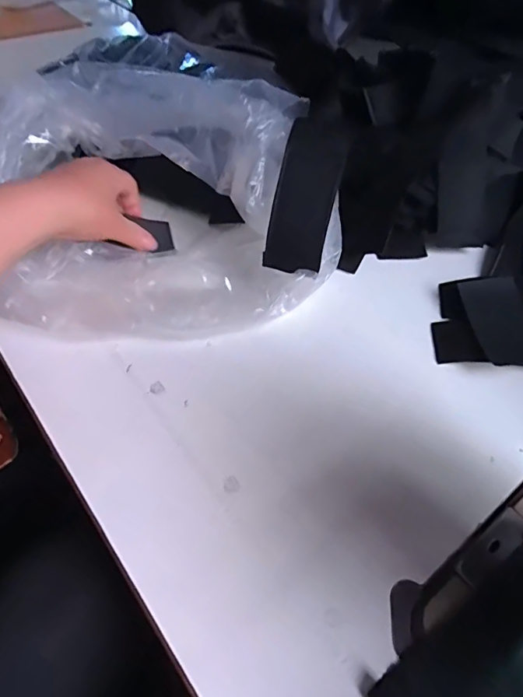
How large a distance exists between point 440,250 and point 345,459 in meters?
0.270

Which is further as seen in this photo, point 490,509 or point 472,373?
point 472,373

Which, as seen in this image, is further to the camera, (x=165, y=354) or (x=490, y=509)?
(x=165, y=354)

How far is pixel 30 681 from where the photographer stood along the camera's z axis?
13.24 inches

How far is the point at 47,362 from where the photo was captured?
377 mm

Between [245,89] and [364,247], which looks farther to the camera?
[364,247]

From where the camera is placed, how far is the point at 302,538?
0.306 metres

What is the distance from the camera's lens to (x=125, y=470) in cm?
32.5

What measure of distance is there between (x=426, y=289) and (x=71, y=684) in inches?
17.62

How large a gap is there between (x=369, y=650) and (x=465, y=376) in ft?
0.745

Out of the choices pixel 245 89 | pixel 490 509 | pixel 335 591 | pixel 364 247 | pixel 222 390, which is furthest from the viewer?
pixel 364 247

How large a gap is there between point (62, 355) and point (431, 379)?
0.309 m

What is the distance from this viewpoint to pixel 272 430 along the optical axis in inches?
13.96

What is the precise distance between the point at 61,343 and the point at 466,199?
0.429 m

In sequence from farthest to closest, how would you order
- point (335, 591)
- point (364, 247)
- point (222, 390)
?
point (364, 247)
point (222, 390)
point (335, 591)

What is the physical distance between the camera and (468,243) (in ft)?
1.621

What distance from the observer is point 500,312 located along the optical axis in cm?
41.2

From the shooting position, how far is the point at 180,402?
36.6cm

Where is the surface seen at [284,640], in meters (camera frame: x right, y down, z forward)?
(0.013, 0.168, 0.268)

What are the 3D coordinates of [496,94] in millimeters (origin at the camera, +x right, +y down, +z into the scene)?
(259, -279, 510)

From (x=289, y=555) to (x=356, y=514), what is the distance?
5.5cm

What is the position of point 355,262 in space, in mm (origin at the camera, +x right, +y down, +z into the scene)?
(96, -88, 476)

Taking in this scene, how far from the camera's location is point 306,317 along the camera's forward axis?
1.387 feet
